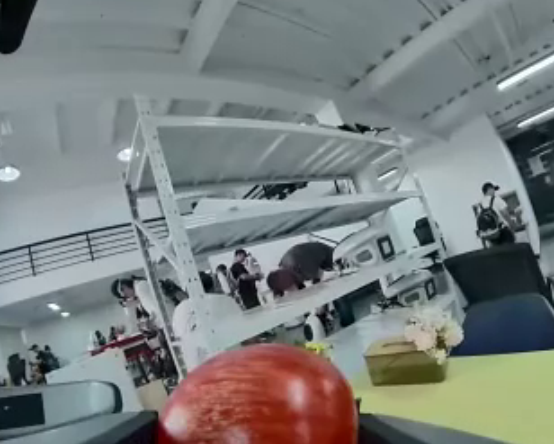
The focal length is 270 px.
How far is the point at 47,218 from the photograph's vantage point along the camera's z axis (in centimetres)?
550.2

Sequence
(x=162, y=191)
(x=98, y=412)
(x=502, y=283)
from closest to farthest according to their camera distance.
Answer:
(x=98, y=412) < (x=162, y=191) < (x=502, y=283)

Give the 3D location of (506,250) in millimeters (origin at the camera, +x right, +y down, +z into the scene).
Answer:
(1006, 77, 1018)

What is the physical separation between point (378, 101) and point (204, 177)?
296.6 centimetres

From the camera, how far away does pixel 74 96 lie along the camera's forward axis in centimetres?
147.8

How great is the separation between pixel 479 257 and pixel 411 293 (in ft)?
2.736

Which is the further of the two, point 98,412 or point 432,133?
point 432,133

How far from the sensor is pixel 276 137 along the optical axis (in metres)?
1.460

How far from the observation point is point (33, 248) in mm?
5192

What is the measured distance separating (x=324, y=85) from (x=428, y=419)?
3.056 m

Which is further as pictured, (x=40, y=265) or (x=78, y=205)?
(x=78, y=205)

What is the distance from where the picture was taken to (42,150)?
4740 millimetres

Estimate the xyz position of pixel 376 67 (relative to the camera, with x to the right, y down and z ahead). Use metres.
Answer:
(1.070, -1.690, 2.811)

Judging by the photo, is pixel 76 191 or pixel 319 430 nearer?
pixel 319 430

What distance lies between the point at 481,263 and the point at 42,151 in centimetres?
722.1

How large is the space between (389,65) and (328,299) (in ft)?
8.907

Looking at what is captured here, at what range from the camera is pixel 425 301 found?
1.845 meters

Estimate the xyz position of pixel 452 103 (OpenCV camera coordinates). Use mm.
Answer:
(2767, -1983, 3990)

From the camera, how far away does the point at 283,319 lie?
0.984 meters

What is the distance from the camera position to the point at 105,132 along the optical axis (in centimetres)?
523.8

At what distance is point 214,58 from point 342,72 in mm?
1401

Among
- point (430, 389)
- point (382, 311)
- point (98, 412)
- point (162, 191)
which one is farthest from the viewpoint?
point (382, 311)

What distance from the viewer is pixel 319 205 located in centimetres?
132.6
